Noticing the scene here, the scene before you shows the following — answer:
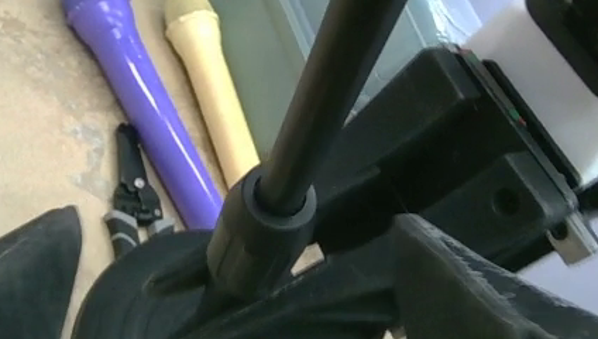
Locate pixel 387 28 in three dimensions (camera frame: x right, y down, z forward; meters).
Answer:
(0.014, -0.023, 0.099)

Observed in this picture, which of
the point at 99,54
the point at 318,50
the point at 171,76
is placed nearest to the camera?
the point at 318,50

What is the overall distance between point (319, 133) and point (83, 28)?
0.362 meters

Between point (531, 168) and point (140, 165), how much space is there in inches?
12.22

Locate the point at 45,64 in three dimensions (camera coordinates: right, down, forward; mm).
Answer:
(-177, -73, 410)

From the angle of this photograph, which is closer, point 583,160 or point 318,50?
point 318,50

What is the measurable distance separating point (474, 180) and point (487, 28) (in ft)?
0.183

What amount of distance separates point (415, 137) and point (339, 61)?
94mm

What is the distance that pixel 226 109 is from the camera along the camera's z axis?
0.515 m

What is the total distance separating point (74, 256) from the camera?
142mm

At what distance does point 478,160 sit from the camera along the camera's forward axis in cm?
19.2

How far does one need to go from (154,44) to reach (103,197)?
177 mm

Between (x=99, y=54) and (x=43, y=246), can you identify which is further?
(x=99, y=54)

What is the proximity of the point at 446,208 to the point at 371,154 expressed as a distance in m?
0.029

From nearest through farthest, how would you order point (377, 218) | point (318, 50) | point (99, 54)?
1. point (318, 50)
2. point (377, 218)
3. point (99, 54)

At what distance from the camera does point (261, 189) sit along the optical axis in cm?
14.1

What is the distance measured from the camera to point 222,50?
553 mm

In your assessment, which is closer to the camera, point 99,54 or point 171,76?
point 99,54

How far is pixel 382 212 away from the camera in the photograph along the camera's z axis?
0.212 meters

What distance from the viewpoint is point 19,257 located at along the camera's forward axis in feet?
0.355

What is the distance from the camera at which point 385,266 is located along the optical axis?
18.8 centimetres

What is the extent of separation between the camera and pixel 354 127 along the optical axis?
20.0cm

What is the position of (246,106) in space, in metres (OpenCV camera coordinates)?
(-0.048, -0.056, 0.536)
